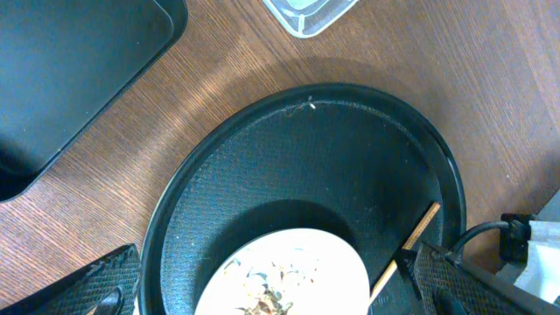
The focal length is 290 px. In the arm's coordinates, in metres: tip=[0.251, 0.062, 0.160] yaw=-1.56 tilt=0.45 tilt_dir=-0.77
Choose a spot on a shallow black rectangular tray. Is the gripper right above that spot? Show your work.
Shallow black rectangular tray: at (82, 46)
Spot straight below the gripper: (218, 168)
Error right in the image ≈ -0.098 m
Error up in the image ≈ 0.097 m
Image right, in the arm's axes = (cos(yaw), sin(yaw)) = (cos(-1.56), sin(-1.56)) = (0.011, -1.000)
Image up, in the arm's axes = (-sin(yaw), cos(yaw)) = (1.000, 0.011)
Move = error right × image right + error up × image up = -0.098 × (0.011, -1.000) + 0.097 × (1.000, 0.011) = (0.096, 0.099) m
New position = tip + move = (0.251, 0.062) + (0.096, 0.099) = (0.347, 0.161) m
Distance to move = √(0.096² + 0.099²) = 0.138 m
Lined up (within 0.02 m)? 0.138 ≥ 0.02, so no
